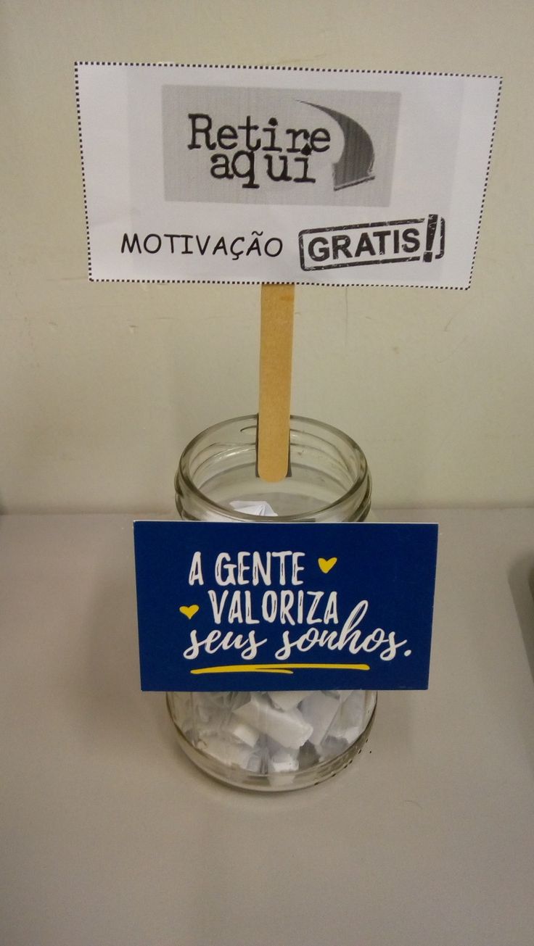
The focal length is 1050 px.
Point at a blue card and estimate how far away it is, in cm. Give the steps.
Position in the image: (284, 607)
Edge pixels: (139, 607), (432, 607)
Span in the image = 432 − 139 = 293 px
Real span ≈ 9.2 cm
Distance = focal length × real span / span in the image = 1050 × 9.2 / 293 = 33.0 cm
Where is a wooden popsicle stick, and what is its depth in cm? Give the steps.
Position in the image: (275, 381)
Edge pixels: (270, 481), (280, 285)
Span in the image = √((280 − 270)² + (481 − 285)²) = 196 px
Real span ≈ 6.2 cm
Distance = focal length × real span / span in the image = 1050 × 6.2 / 196 = 33.2 cm
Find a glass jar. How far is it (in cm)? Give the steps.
Position in the image: (272, 716)
Edge pixels: (255, 418), (272, 790)
Span in the image = √((272 − 255)² + (790 − 418)²) = 372 px
Real span ≈ 12.7 cm
Distance = focal length × real span / span in the image = 1050 × 12.7 / 372 = 35.8 cm
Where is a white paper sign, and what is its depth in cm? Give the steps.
Position in the image: (283, 173)
Edge pixels: (84, 170), (485, 179)
Span in the image = √((485 − 84)² + (179 − 170)²) = 401 px
Real span ≈ 11.7 cm
Distance = focal length × real span / span in the image = 1050 × 11.7 / 401 = 30.6 cm
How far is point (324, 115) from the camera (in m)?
0.299
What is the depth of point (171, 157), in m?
0.303
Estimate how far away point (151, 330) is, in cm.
43.4
